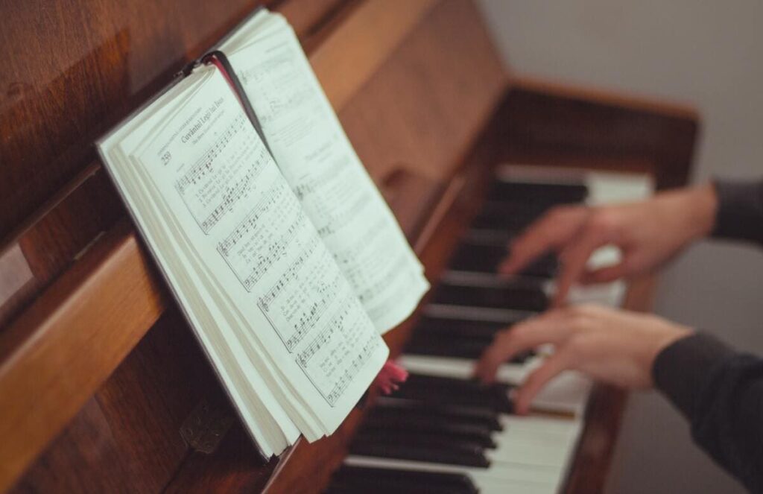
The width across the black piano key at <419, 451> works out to 11 millimetres.
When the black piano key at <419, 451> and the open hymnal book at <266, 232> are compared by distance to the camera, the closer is the open hymnal book.
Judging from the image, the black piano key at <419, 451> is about 82 millimetres long.
